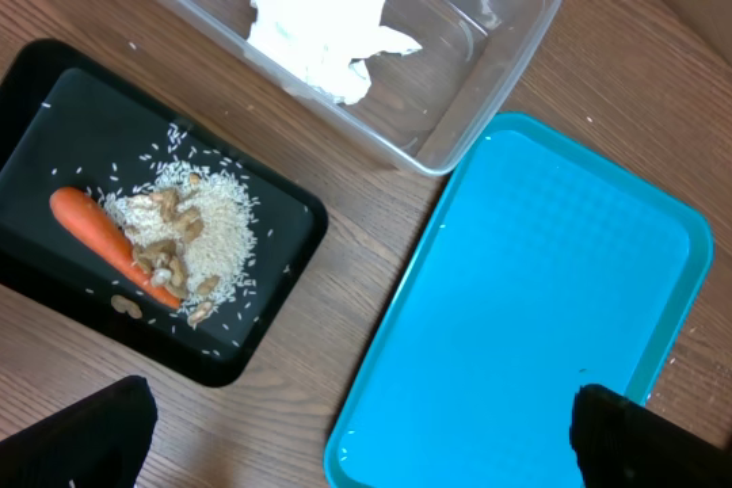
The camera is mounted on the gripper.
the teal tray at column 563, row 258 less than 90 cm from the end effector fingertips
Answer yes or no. yes
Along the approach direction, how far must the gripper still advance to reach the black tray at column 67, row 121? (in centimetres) 30.7
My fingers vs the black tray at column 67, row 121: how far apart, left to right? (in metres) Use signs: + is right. -0.254
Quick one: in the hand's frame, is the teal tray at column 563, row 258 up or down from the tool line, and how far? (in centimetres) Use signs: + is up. -14.1
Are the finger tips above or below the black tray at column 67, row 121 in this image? below
